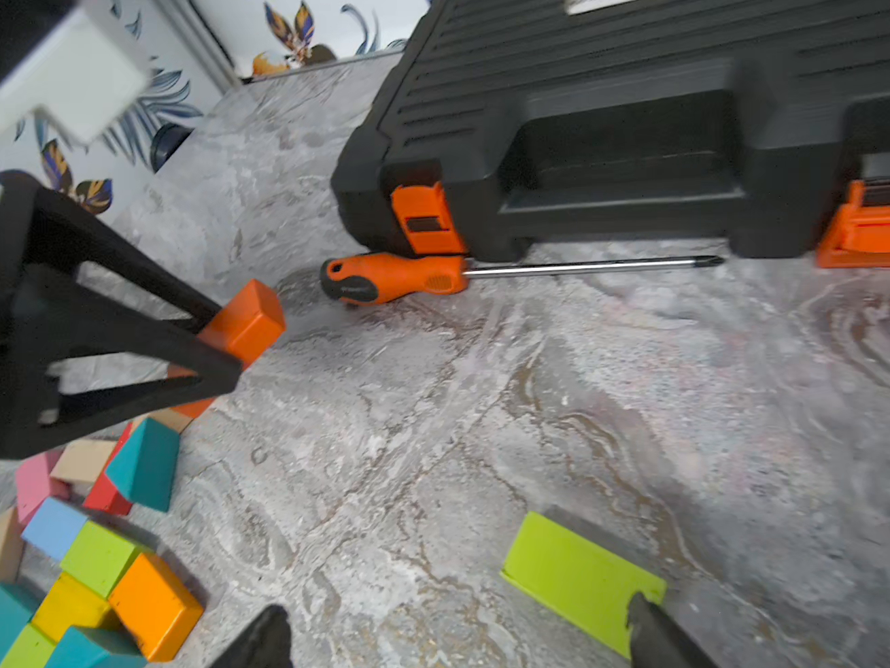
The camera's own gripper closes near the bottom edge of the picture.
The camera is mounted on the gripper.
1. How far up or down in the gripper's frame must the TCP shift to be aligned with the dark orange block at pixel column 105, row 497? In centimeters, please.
In the end effector's frame, the vertical correction needed to align with the dark orange block at pixel column 105, row 497 is 12.5 centimetres down.
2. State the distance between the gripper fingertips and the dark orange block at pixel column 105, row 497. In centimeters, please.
roughly 33.2 centimetres
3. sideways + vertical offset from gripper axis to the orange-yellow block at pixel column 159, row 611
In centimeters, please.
It's 16.9 centimetres to the left and 13.5 centimetres down.
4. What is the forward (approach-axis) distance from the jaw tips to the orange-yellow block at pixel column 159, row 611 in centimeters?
About 10.6 centimetres, forward only.
